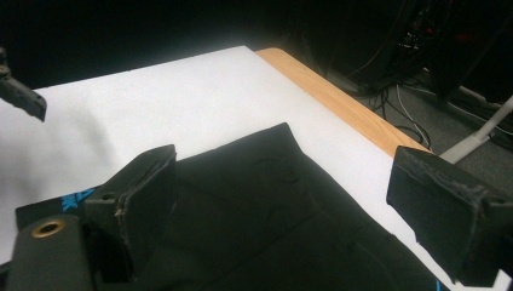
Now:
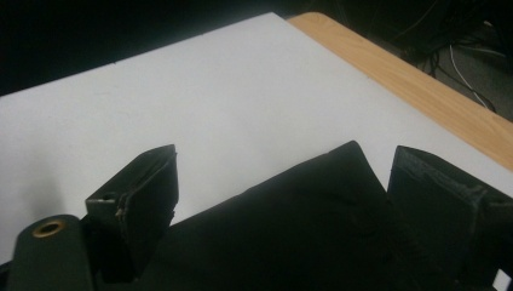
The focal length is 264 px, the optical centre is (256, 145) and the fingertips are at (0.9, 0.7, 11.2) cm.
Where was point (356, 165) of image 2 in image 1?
[284, 137]
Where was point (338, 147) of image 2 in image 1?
[273, 126]
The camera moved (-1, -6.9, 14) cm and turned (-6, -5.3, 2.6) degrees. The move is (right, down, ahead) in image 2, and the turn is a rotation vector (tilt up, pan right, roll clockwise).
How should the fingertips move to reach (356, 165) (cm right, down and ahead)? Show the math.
Same point in image 1: (284, 137)
Lens distortion: small
Without the rotation = (284, 137) rotated by (6, 5.3, -2.6) degrees = (308, 107)
Parallax in y = 107 - 165 = -58 px
Pixels from centre = 107 - 145 = -38 px
Depth = (focal length * move down - pixels from centre * move ahead) / parallax = (264 * (-6.9) - (-38) * 14) / (-58) = (-1821.6 - (-532)) / (-58) = -1289.6 / (-58) = 22.2 cm
Right of the camera = (x - centre x) * depth / focal length = (356 - 256) * 22.2 / 264 = 8.4 cm
Down from the camera = (y - centre y) * depth / focal length = (165 - 145) * 22.2 / 264 = 1.7 cm
Offset = (right, down, depth) - fingertips = (8.4, 1.7, 22.2) - (0.9, 0.7, 11.2) = (7.5, 1.0, 11.0) cm
Between the fingers? no
